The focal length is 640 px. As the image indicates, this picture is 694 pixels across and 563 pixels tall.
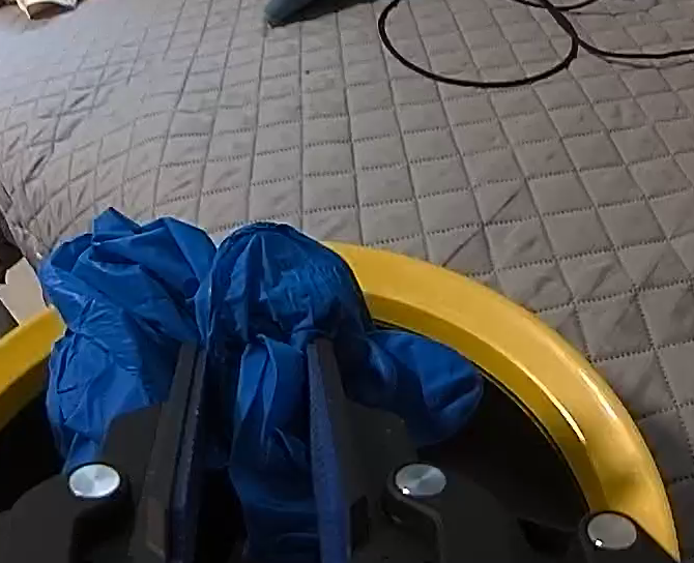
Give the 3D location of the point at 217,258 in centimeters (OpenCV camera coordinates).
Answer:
(-2.6, -0.5, 12.7)

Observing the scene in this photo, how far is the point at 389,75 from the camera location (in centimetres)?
50.6

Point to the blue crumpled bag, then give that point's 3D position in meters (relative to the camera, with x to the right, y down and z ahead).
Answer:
(258, 343), at (-0.017, 0.012, 0.121)

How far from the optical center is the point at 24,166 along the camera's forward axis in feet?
1.828

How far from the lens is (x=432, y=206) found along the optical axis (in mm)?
395

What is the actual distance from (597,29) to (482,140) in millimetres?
193

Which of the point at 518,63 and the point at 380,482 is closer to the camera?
the point at 380,482

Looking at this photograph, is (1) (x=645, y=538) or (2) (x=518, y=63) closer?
(1) (x=645, y=538)

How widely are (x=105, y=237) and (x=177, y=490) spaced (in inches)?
2.97

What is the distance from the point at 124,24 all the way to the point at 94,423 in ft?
2.276

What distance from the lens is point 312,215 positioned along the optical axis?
1.333 feet

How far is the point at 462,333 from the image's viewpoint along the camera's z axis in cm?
23.2

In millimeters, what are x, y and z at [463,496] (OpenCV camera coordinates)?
(16, 29, 83)

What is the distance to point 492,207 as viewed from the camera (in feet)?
1.266

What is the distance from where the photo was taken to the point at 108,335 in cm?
12.0

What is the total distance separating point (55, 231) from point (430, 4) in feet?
1.382

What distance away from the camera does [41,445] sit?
0.238 m

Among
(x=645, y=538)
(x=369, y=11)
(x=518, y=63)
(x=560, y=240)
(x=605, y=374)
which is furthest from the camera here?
(x=369, y=11)
